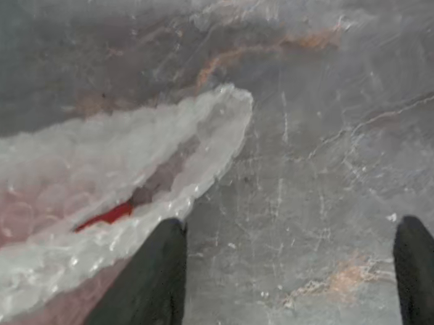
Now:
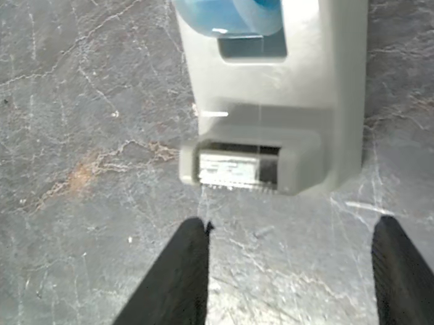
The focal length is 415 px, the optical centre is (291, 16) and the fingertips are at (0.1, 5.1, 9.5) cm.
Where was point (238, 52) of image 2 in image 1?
out of view
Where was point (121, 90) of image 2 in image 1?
[400, 192]
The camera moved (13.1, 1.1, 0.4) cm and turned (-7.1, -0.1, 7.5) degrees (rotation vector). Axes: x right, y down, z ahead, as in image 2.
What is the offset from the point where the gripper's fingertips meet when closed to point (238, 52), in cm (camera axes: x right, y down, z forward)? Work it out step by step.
Same point in image 1: out of view, so can't triangulate
Depth ~ 12.8 cm
Right of the camera = (x - centre x) * depth / focal length = (238 - 291) * 12.8 / 415 = -1.6 cm
Down from the camera = (y - centre y) * depth / focal length = (52 - 16) * 12.8 / 415 = 1.1 cm
Offset = (right, down, depth) - fingertips = (-1.6, 1.1, 12.8) - (0.1, 5.1, 9.5) = (-1.7, -4.0, 3.3) cm
Between the fingers? no
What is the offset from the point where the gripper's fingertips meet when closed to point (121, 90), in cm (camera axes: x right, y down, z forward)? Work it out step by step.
Same point in image 1: (400, 192)
Lens distortion: small
With the camera's turn undone = (400, 192) rotated by (7.1, 0.1, -7.5) degrees = (414, 119)
Disparity in x = 414 - 121 = 293 px
Pixels from centre = 414 - 291 = 123 px
Depth = (focal length * move right - pixels from centre * move ahead) / disparity = (415 * 13.1 - 123 * 0.4) / 293 = (5436.5 - 49.2) / 293 = 5387.3 / 293 = 18.4 cm
Right of the camera ~ -7.5 cm
Down from the camera ~ 3.1 cm
Offset = (right, down, depth) - fingertips = (-7.5, 3.1, 18.4) - (0.1, 5.1, 9.5) = (-7.6, -2.0, 8.9) cm
Between the fingers? no
